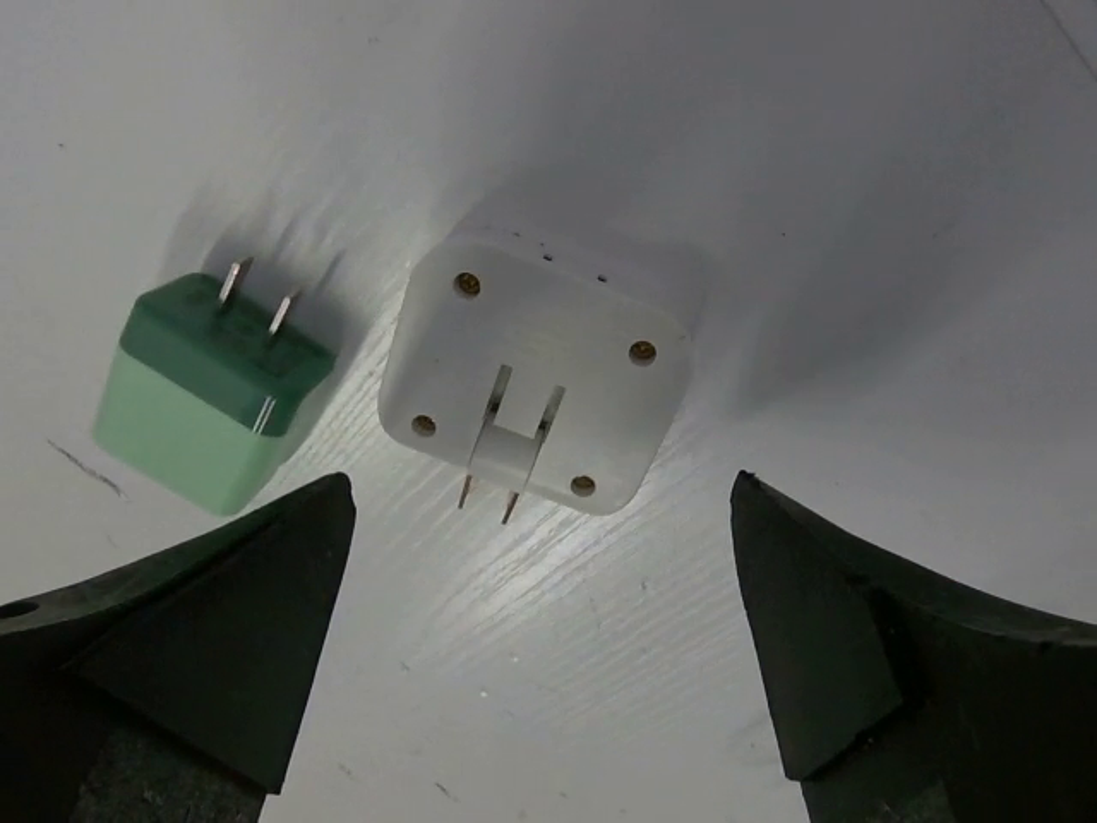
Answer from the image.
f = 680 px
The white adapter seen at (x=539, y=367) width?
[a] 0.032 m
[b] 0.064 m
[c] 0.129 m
b
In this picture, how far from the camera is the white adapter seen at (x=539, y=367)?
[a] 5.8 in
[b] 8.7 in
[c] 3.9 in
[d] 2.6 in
a
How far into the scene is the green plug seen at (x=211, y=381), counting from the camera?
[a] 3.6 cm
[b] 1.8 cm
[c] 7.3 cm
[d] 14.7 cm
d
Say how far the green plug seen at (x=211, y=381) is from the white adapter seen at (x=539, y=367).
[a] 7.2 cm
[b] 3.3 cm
a
